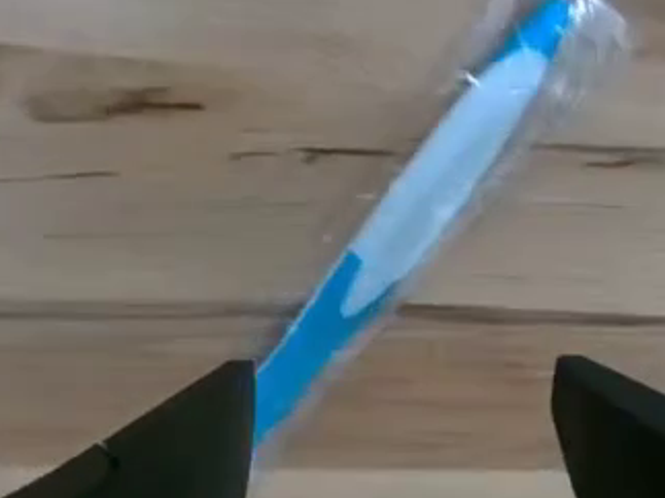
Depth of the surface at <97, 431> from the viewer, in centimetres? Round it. 14 cm
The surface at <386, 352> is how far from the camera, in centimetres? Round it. 15 cm
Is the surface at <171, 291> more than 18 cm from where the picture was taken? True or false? False
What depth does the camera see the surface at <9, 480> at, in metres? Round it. 0.14 m
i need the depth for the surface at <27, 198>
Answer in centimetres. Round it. 12 cm
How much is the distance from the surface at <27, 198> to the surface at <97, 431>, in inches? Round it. 2 in
